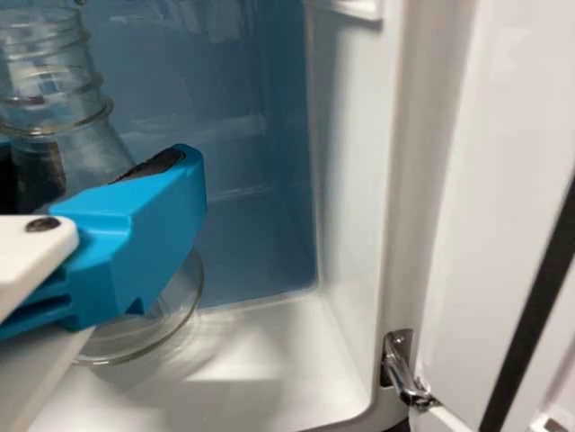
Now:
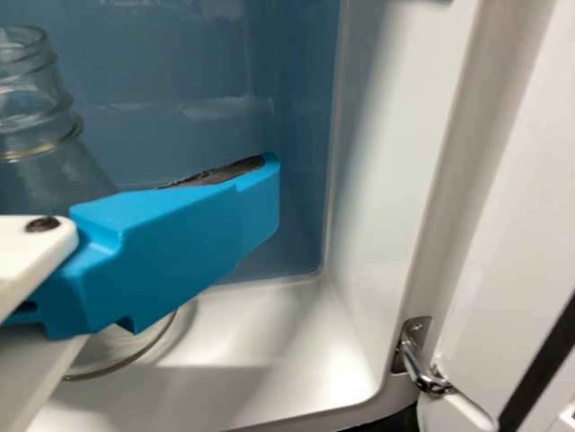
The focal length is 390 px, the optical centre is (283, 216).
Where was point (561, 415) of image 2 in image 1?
[531, 426]
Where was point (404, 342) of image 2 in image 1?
[389, 355]
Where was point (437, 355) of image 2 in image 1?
[418, 368]
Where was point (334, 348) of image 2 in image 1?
[328, 362]
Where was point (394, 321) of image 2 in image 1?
[374, 334]
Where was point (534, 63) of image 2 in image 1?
[463, 73]
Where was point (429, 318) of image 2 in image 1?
[411, 330]
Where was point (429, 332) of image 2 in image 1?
[412, 345]
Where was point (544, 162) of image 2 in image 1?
[484, 170]
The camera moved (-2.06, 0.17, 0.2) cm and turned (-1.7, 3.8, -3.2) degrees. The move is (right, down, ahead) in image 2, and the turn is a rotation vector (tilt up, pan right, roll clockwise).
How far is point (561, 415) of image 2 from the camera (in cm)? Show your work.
Match in image 1: (531, 426)
Lens distortion: small
Corrected for the turn = (531, 426) rotated by (1.7, -3.8, 3.2) degrees = (482, 416)
Disparity in x = 482 − 561 = -79 px
Pixels from centre = 482 − 283 = 199 px
Depth = (focal length × move right − pixels from centre × move ahead) / disparity = (390 × (-2.06) − 199 × 0.2) / (-79) = (-803.4 − 39.8) / (-79) = -843.2 / (-79) = 10.7 cm
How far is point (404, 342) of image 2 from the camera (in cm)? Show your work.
Match in image 1: (389, 355)
Lens distortion: small
Corrected for the turn = (389, 355) rotated by (1.7, -3.8, 3.2) degrees = (353, 345)
Disparity in x = 353 − 404 = -51 px
Pixels from centre = 353 − 283 = 70 px
Depth = (focal length × move right − pixels from centre × move ahead) / disparity = (390 × (-2.06) − 70 × 0.2) / (-51) = (-803.4 − 14) / (-51) = -817.4 / (-51) = 16.0 cm
